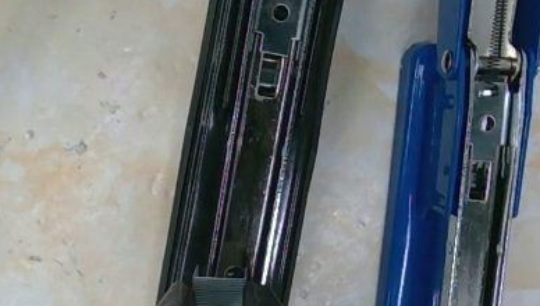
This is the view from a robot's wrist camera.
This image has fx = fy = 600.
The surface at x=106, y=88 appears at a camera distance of 7.1 inches.
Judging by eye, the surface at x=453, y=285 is 6.6 inches from the camera.
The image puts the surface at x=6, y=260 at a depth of 7.2 inches.
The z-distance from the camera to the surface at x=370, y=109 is 7.4 inches.
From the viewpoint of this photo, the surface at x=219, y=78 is 6.7 inches away.
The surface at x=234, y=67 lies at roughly 6.4 inches from the camera.
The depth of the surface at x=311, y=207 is 7.5 inches.
